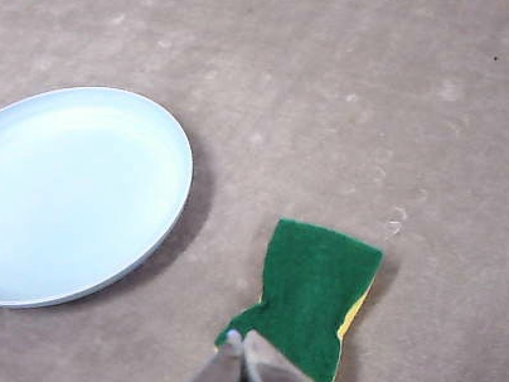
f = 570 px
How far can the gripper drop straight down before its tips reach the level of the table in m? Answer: 0.196 metres.
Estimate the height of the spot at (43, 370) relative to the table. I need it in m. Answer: 0.000 metres.
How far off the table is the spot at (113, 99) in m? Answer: 0.021 metres.
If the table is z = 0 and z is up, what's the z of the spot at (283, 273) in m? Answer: 0.031 metres.
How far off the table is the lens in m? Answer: 0.313 metres.
